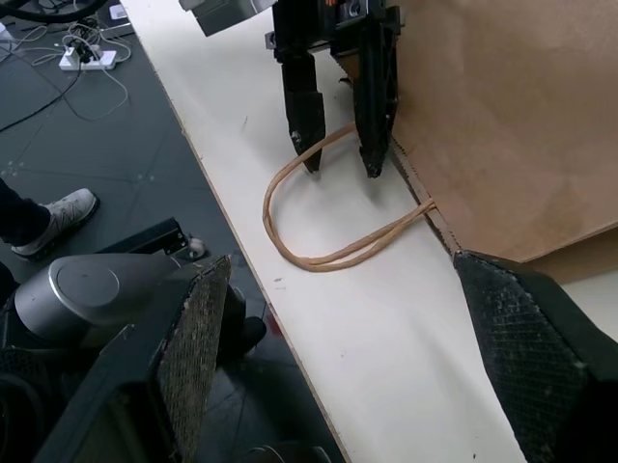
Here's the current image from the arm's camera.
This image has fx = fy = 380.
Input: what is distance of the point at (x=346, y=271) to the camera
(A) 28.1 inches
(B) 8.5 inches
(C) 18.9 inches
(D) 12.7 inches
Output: (B) 8.5 inches
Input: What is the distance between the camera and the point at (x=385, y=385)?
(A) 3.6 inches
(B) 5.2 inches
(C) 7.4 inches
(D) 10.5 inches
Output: (C) 7.4 inches
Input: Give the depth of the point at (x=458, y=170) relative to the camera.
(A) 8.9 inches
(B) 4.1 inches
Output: (A) 8.9 inches
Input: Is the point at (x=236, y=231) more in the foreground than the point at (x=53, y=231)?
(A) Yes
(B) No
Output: (A) Yes
